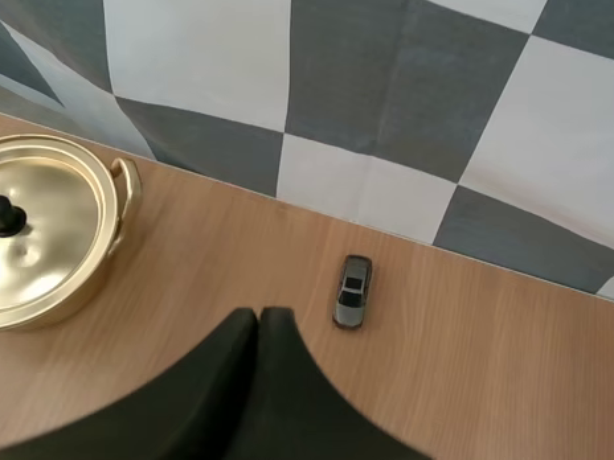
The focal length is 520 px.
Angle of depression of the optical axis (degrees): 65
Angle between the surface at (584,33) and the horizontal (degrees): 86
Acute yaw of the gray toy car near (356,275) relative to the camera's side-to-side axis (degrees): 77
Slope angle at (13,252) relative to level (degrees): 7
